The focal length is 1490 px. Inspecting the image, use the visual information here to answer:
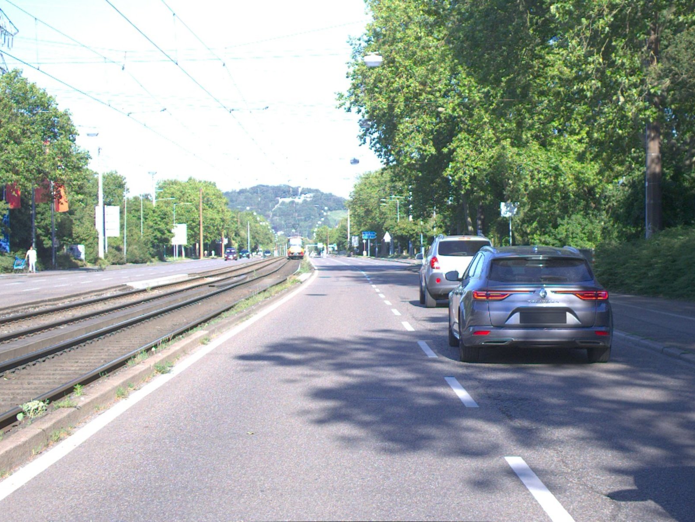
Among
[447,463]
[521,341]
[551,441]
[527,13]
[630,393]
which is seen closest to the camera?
[447,463]

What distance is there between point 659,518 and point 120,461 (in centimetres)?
388

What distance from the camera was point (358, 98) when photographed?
256 feet

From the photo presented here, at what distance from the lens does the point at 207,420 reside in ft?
41.1

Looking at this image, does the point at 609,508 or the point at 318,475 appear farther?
the point at 318,475

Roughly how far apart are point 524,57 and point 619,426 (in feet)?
125

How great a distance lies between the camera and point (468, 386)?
1548cm

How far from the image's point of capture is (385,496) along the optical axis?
8801 mm

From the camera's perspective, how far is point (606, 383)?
15.9 metres

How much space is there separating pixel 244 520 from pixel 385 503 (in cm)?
94

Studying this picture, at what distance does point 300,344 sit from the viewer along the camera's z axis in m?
21.8

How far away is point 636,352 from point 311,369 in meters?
5.23

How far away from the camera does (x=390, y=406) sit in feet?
44.9

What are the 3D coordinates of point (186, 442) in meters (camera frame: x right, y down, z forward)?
(-1.21, 1.35, 11.19)

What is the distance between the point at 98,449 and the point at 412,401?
3.99 m

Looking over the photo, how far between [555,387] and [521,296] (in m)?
1.69

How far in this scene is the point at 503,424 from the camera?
40.5ft

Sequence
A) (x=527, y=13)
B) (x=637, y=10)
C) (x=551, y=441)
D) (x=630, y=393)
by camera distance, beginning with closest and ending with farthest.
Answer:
(x=551, y=441) < (x=630, y=393) < (x=637, y=10) < (x=527, y=13)

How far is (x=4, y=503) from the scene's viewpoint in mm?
8695

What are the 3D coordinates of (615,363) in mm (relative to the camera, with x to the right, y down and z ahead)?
(3139, 1189, 17377)

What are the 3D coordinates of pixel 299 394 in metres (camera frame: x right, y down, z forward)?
(-0.47, 1.30, 14.63)

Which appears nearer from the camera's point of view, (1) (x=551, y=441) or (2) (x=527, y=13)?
(1) (x=551, y=441)
